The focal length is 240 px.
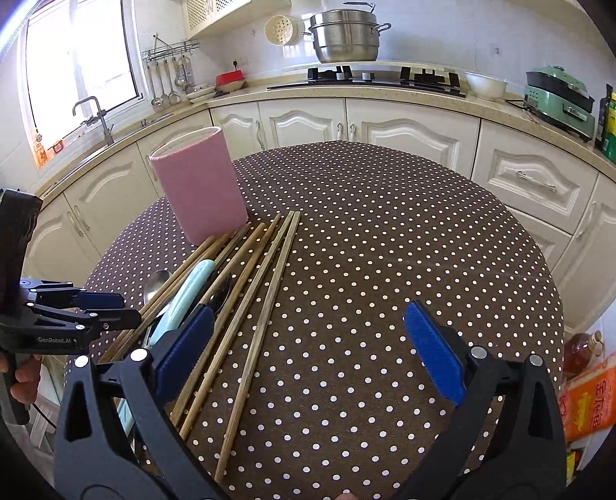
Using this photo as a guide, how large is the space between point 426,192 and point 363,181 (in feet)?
0.322

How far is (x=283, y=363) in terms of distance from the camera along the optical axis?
0.551ft

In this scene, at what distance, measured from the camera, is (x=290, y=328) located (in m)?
0.192

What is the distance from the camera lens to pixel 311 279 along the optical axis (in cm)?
23.0

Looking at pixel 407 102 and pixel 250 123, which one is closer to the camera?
pixel 407 102

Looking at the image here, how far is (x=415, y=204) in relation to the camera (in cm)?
30.1

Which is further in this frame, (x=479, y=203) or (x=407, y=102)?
(x=407, y=102)

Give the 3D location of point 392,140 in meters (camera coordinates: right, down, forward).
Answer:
(0.257, -0.306, 0.666)

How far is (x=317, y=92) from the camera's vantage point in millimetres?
703

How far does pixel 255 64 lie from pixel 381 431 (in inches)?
71.88

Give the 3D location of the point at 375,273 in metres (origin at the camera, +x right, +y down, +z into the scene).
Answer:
(0.065, 0.034, 0.225)

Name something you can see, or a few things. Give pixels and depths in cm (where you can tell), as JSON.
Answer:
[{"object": "white bowl", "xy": [485, 85], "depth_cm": 48.4}, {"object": "green appliance", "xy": [558, 100]}, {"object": "brown dotted cloth", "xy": [385, 231], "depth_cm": 27.2}, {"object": "metal spoon", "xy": [154, 285]}, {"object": "pale blue-handled utensil", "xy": [189, 292]}, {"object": "orange bag", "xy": [589, 400]}]

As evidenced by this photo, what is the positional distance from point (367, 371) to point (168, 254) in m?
0.273

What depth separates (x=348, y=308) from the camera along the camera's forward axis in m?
0.200

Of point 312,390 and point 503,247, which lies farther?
point 503,247

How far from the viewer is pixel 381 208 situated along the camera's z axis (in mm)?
305

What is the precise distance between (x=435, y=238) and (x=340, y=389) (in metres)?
0.195

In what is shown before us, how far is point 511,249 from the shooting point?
0.212 metres
